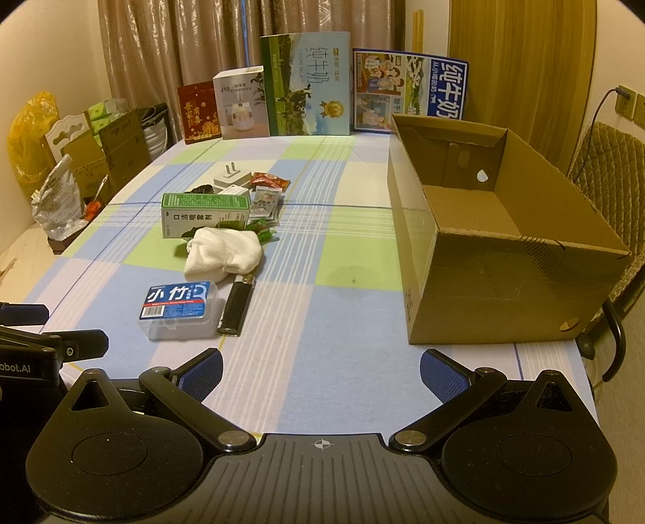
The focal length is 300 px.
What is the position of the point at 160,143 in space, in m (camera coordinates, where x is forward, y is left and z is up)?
(1.422, 0.907, 0.762)

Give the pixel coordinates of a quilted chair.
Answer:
(608, 169)

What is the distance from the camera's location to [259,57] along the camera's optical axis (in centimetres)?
124.4

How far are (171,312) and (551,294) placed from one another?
0.356 meters

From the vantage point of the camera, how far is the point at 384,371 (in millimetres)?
256

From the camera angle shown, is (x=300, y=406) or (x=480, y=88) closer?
(x=300, y=406)

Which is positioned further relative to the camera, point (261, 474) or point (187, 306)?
point (187, 306)

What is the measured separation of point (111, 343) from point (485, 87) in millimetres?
979

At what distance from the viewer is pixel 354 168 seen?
0.555m

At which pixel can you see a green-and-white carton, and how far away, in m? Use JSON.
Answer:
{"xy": [203, 213], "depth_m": 0.357}

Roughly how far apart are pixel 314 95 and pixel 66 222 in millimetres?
1089

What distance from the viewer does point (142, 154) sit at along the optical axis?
1.277 m

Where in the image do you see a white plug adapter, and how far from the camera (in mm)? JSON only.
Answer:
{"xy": [227, 175], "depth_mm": 491}

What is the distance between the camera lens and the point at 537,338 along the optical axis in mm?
254

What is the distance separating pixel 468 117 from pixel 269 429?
0.875 metres

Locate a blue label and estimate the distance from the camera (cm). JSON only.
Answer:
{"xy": [181, 310], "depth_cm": 27.4}

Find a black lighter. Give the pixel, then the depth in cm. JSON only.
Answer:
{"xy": [238, 304], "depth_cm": 31.0}

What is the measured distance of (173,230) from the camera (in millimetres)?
362

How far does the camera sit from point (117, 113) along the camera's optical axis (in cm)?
111.8

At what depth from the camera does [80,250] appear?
16.53 inches

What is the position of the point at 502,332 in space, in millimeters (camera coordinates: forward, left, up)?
(250, -175, -53)

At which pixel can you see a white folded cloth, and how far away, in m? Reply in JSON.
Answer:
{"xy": [223, 252], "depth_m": 0.333}

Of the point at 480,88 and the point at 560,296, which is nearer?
the point at 560,296
